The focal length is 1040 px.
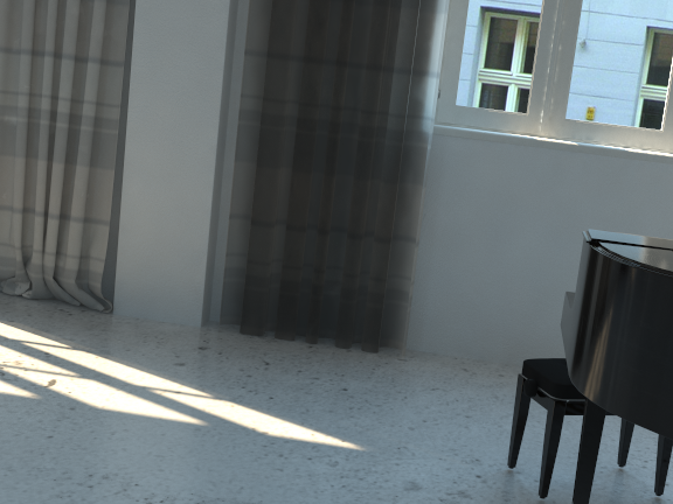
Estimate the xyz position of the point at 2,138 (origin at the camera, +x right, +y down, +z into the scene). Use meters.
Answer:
(-1.36, -0.47, 4.32)

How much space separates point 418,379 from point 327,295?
60 centimetres

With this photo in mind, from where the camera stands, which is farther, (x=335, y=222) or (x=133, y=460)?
(x=335, y=222)

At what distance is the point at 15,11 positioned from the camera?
4247mm

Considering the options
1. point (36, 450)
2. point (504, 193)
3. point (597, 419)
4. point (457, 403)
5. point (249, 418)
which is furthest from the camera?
point (504, 193)

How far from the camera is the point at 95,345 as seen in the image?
12.6 feet

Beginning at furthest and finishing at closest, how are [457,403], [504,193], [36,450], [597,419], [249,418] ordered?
[504,193]
[457,403]
[249,418]
[36,450]
[597,419]

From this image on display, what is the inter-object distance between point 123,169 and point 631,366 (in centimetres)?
286

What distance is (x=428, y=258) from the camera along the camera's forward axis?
4167 millimetres

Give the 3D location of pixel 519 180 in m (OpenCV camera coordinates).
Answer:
(0.72, -0.28, 4.06)

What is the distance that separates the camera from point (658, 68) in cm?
399

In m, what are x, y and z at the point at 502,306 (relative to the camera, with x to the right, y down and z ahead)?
(0.67, 0.22, 4.14)

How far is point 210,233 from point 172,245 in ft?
0.53

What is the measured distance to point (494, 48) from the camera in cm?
409

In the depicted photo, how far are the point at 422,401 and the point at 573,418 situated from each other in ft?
1.74

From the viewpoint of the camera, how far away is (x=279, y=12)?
398cm

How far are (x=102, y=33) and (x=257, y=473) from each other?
209 centimetres

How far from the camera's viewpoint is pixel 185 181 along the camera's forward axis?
417 centimetres

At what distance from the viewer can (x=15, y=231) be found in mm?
4325

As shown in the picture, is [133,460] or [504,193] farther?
[504,193]

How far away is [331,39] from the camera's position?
4.06m

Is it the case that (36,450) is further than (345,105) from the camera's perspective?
No

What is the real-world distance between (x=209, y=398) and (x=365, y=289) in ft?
3.36
